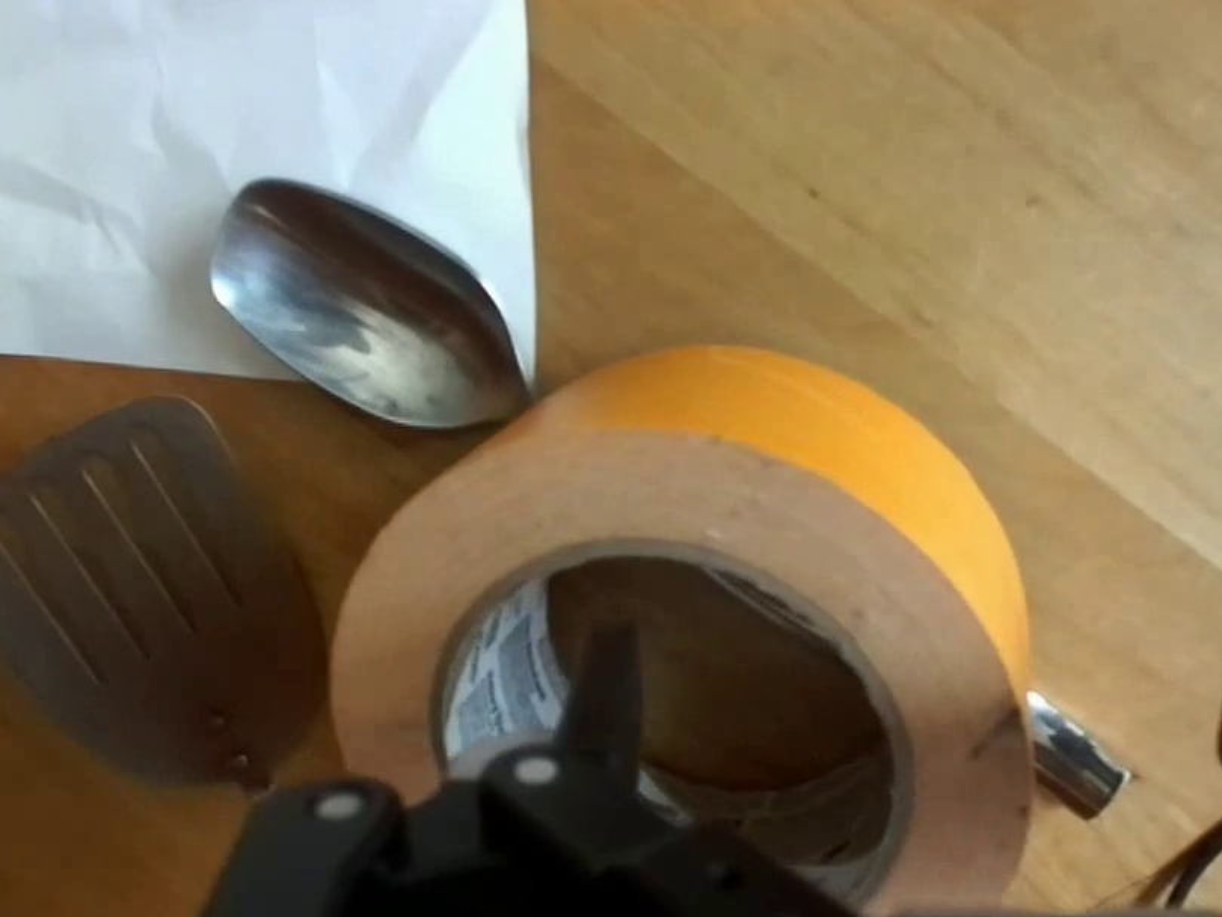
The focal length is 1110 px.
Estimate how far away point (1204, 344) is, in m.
0.199
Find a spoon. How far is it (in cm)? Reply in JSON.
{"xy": [367, 308], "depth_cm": 21.6}
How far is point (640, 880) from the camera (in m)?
0.091
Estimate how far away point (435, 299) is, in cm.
21.5
